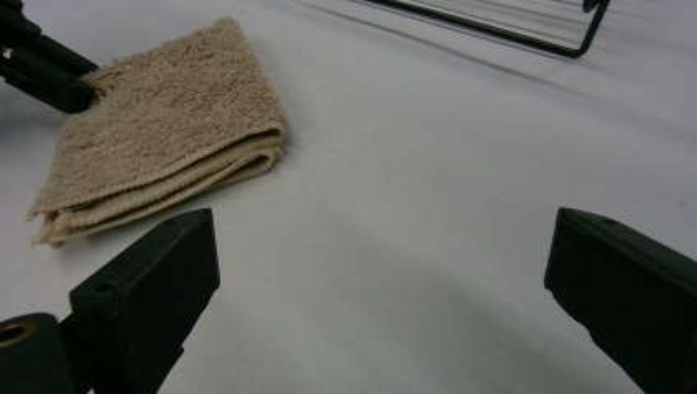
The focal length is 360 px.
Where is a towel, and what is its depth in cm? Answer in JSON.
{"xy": [178, 135], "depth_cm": 18.9}
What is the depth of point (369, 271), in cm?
14.7
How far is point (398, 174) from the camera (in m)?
0.172
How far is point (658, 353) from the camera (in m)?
0.066
